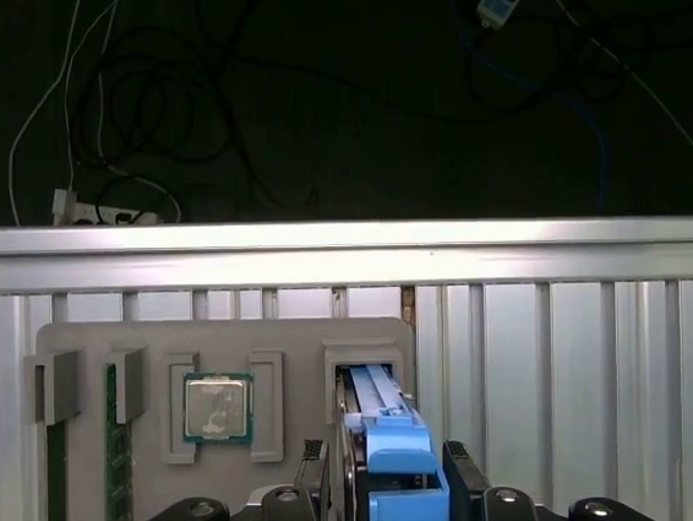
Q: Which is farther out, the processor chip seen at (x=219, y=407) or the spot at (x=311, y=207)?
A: The spot at (x=311, y=207).
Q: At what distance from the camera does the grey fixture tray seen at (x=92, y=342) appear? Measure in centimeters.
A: 26.8 cm.
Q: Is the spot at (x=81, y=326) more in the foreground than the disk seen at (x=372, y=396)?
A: No.
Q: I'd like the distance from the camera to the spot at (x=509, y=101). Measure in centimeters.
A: 112.0 cm.
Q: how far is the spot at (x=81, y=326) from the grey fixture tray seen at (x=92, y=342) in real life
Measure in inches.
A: 0.4 in.
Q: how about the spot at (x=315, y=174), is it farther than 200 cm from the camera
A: No.
